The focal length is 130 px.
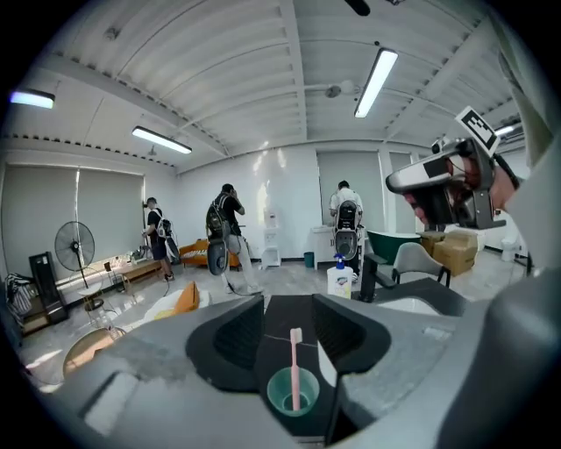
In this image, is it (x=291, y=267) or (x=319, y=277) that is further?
(x=291, y=267)

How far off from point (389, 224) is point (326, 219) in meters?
1.425

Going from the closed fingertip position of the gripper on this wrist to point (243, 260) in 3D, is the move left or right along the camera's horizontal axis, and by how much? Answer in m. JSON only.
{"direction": "left", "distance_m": 0.562}

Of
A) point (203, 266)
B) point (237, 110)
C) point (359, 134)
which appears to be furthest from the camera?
point (203, 266)

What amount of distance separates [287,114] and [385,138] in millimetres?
2119

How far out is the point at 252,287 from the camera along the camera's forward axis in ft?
6.038

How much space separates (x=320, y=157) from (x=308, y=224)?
1.522 meters

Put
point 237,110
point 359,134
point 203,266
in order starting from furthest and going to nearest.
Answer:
1. point 203,266
2. point 359,134
3. point 237,110

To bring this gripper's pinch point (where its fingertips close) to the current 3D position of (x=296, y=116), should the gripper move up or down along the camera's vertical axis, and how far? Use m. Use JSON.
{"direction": "up", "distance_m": 1.917}

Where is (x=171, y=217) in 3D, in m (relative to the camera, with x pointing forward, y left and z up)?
(3.129, 3.196, 0.224)

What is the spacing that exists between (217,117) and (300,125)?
1466 millimetres

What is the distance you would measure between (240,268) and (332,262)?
6.597ft

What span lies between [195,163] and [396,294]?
4.245m

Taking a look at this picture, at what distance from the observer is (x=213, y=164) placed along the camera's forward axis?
3.002 metres

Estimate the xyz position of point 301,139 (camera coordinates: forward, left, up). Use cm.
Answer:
(243.6, -39.0, 177.4)

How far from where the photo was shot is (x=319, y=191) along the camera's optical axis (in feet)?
8.765

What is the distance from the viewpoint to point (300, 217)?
9.202 ft

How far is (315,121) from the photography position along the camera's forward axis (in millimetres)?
2013

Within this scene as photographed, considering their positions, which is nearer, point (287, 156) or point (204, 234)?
point (287, 156)

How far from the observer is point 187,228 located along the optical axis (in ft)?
10.974

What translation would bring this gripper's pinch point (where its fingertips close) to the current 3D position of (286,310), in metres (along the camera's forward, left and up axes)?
(0.370, -0.005, -0.291)

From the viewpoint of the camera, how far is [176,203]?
10.799ft

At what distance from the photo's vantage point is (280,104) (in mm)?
1590

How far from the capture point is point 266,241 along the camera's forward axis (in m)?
2.721

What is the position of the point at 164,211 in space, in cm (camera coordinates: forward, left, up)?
(291.2, 326.2, 38.5)

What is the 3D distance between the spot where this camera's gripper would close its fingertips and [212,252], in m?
1.672

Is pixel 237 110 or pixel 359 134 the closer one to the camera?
pixel 237 110
